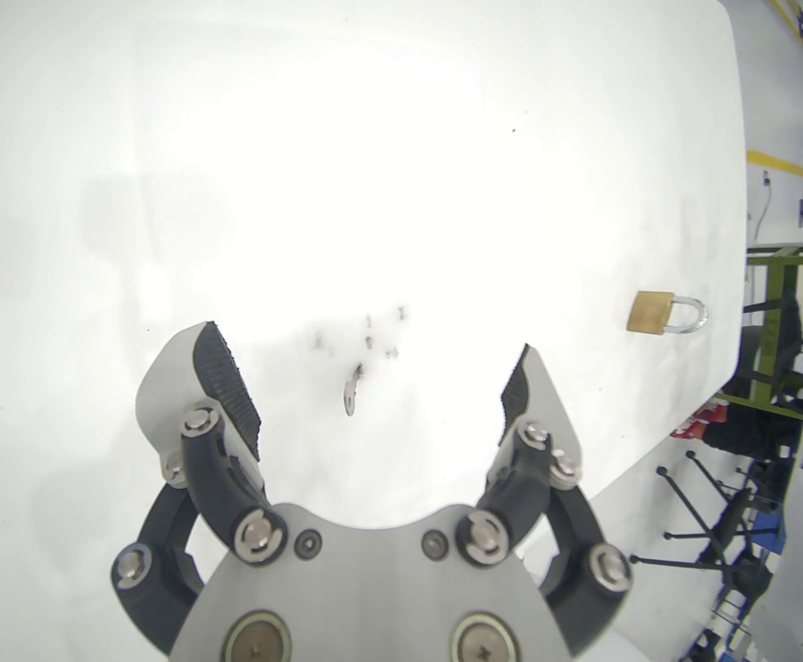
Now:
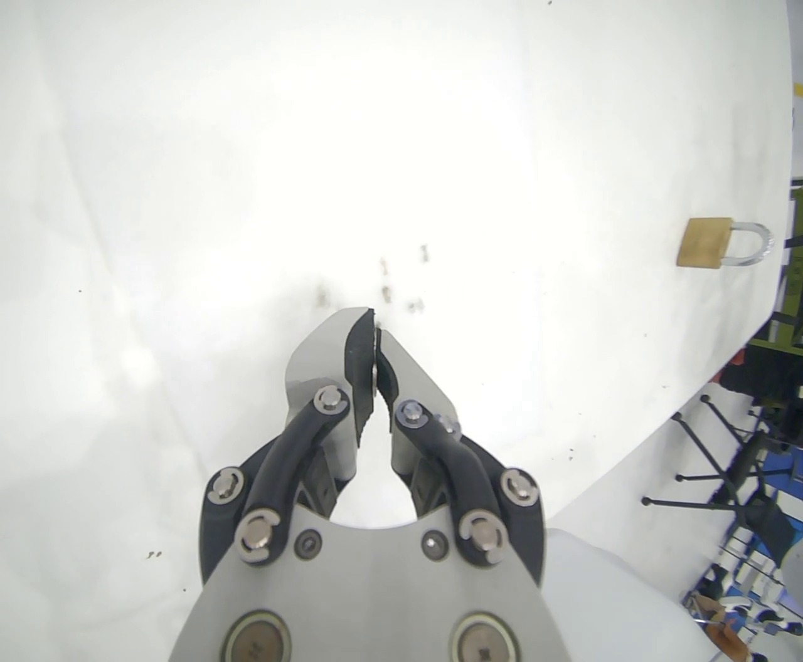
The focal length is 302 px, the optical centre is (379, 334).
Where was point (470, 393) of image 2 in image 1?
[436, 429]
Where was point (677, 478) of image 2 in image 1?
[665, 535]
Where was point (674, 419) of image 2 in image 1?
[659, 473]
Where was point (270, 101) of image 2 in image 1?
[292, 200]
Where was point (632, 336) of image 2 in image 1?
[586, 388]
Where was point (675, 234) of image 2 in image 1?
[624, 303]
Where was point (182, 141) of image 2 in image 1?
[226, 225]
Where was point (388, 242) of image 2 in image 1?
[373, 303]
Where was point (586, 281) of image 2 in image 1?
[540, 340]
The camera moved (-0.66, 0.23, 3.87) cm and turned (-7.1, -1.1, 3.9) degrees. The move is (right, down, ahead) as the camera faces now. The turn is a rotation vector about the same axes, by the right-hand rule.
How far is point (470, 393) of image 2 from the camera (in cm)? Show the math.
Same point in image 1: (436, 429)
Lens distortion: small
Without the rotation = (436, 429) rotated by (7.1, 1.1, -3.9) degrees = (445, 385)
Parallax in x = 445 - 470 = -25 px
Pixels from centre = 445 - 379 = 66 px
Depth = (focal length * move right - pixels from centre * move ahead) / parallax = (302 * (-0.66) - 66 * 3.87) / (-25) = (-199.32 - 255.42) / (-25) = -454.74 / (-25) = 18.2 cm
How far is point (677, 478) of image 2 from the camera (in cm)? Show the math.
Same point in image 1: (665, 535)
Lens distortion: too large to triangulate
Estimated depth: about 210.2 cm
